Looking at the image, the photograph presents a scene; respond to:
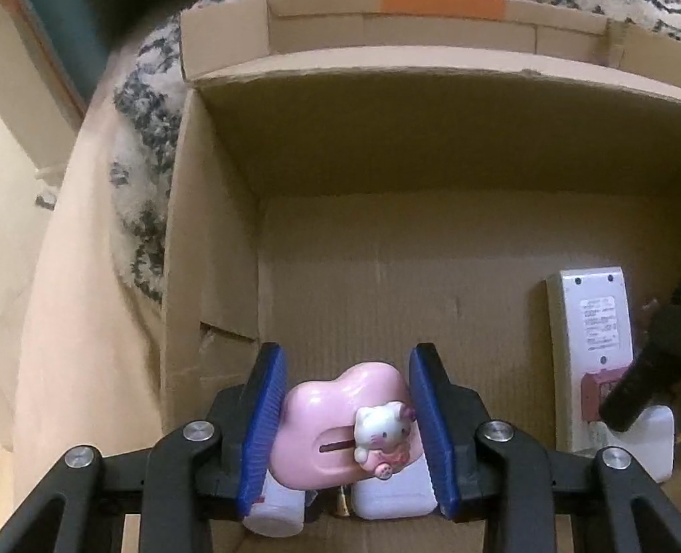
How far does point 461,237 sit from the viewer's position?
222 mm

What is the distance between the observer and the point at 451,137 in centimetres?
17.0

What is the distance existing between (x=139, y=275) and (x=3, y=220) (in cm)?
113.7

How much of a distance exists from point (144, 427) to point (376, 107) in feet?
0.676

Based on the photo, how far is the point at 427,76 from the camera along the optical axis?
0.130 metres

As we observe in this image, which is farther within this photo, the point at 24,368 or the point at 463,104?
the point at 24,368

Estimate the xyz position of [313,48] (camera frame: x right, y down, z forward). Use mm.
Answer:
(-21, -171, 274)

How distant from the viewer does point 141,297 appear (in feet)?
0.767

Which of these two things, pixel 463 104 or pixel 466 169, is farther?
pixel 466 169

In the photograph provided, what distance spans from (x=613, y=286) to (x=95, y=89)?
0.536 meters

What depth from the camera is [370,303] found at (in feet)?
0.710

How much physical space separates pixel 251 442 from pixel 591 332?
0.184 metres

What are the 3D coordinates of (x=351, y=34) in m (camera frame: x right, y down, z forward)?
(0.007, -0.181, 0.269)

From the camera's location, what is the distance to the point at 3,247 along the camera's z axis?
2.835 ft

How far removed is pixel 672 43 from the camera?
180 mm

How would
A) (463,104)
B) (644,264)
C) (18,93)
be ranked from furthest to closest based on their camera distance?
1. (18,93)
2. (644,264)
3. (463,104)

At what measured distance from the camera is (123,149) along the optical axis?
0.216m

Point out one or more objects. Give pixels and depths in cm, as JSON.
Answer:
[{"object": "cardboard box", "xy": [218, 206], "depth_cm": 15.9}, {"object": "pink heart-shaped toy", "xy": [335, 415], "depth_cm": 10.9}]
